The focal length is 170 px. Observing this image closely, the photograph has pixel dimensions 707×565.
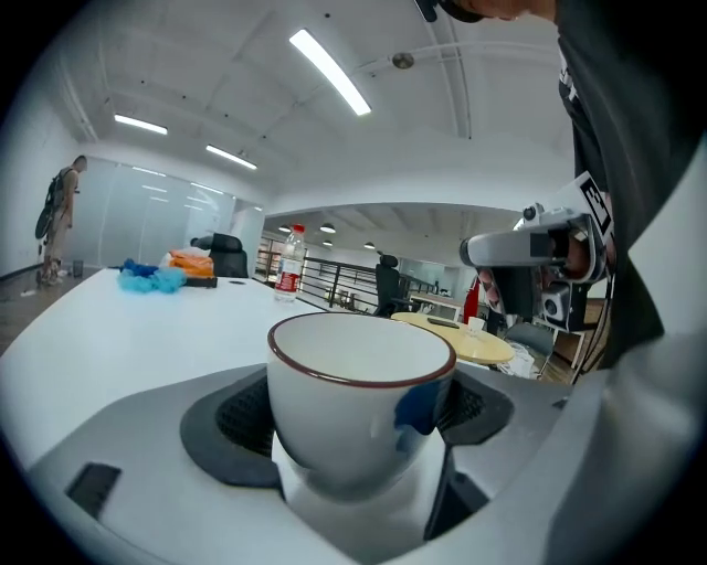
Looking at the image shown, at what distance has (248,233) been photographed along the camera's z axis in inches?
178.67

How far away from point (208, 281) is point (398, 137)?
11.937 feet

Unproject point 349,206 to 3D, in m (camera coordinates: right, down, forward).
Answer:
(-0.102, -1.497, 3.154)

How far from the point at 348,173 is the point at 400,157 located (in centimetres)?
109.9

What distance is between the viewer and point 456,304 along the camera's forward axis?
2.25 metres

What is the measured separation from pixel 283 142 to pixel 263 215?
2.33 meters

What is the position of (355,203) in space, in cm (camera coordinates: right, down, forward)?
(0.7, -148.9, 299.3)

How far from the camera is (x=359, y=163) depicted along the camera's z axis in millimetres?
2943

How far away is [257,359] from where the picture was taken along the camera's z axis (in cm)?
19.9

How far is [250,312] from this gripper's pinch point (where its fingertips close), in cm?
34.0

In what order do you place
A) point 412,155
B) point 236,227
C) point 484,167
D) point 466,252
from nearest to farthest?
point 466,252
point 484,167
point 412,155
point 236,227

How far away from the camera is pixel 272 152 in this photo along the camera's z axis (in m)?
3.52

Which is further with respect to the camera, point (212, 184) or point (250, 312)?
point (212, 184)

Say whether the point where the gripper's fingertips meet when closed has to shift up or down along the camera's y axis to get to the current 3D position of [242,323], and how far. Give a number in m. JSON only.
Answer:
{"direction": "down", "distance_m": 0.028}

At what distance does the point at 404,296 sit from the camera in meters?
2.53

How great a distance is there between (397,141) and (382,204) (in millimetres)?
1294

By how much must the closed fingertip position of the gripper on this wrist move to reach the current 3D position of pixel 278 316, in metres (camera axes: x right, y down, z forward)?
(-0.187, 0.028, 0.261)

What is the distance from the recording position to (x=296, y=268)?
0.46 meters

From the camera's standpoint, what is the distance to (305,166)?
3808 millimetres

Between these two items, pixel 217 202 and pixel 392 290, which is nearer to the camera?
pixel 392 290

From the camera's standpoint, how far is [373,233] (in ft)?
17.88

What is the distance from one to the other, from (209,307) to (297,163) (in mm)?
5165

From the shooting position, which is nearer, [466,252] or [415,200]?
[466,252]

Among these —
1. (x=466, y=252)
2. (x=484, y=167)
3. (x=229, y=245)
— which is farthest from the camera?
(x=484, y=167)

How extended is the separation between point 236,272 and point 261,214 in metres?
4.22

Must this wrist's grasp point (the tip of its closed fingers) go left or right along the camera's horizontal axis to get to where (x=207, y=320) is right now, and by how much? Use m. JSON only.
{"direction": "left", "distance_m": 0.279}

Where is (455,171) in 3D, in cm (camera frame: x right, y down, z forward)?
(154.3, -169.4, 205.4)
